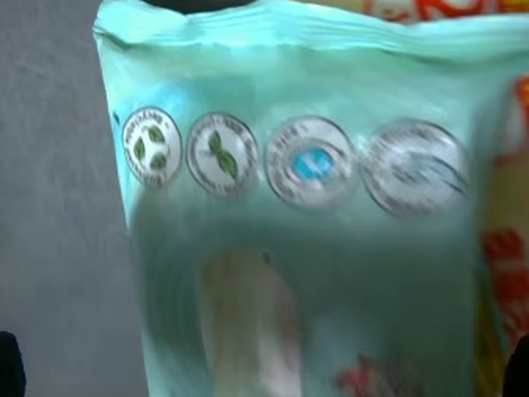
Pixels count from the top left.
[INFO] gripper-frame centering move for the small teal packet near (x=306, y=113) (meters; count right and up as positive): (0.009, 0.045)
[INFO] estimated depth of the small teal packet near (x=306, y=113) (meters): 0.086
